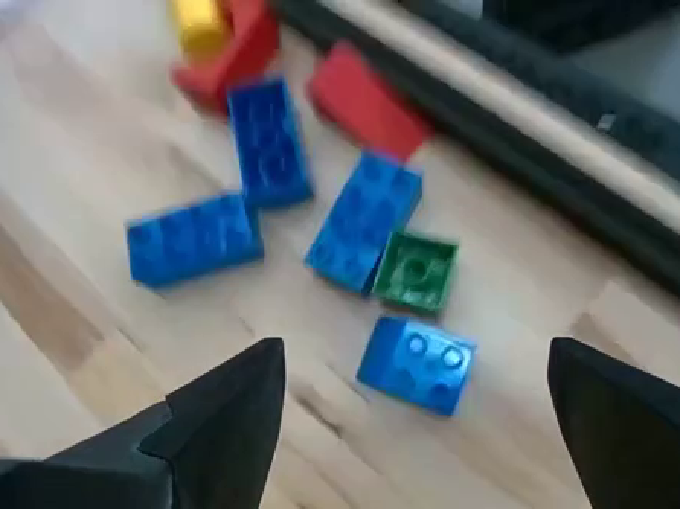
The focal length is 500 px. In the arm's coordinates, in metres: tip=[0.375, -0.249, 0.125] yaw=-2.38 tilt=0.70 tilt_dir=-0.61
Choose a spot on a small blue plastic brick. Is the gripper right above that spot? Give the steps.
Small blue plastic brick: pixel (416, 363)
Spot straight below the gripper: (434, 399)
Gap right in the picture ~ -0.007 m
Gap up in the picture ~ 0.015 m
Picture right, in the arm's axes = (cos(yaw), sin(yaw)) = (cos(-2.38), sin(-2.38)) = (-0.724, -0.690)
Picture up, in the arm's axes = (-sin(yaw), cos(yaw)) = (0.690, -0.724)
Move = gap right * picture right + gap up * picture up = -0.007 * (-0.724, -0.690) + 0.015 * (0.690, -0.724) = (0.015, -0.006) m
New position = tip + move = (0.375, -0.249) + (0.015, -0.006) = (0.390, -0.255) m
Distance to move = sqrt(0.015**2 + (-0.006)**2) = 0.016 m
Lined up (within 0.02 m)? 0.016 < 0.02, so yes
